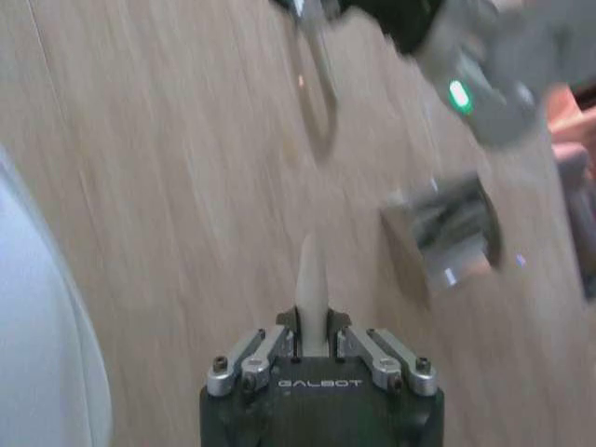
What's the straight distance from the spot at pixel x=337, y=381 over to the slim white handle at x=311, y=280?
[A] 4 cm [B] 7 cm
B

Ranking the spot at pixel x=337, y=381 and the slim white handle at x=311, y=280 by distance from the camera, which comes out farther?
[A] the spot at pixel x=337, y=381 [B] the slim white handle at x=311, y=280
B

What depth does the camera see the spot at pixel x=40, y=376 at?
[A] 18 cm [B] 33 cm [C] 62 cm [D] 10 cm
A

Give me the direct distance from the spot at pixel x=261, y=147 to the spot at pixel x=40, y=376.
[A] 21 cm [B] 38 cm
B

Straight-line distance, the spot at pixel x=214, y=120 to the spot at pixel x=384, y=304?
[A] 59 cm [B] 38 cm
B

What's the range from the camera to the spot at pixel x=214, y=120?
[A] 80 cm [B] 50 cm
B

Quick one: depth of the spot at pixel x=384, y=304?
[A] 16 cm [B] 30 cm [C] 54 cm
C

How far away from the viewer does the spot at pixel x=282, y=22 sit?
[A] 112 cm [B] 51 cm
B

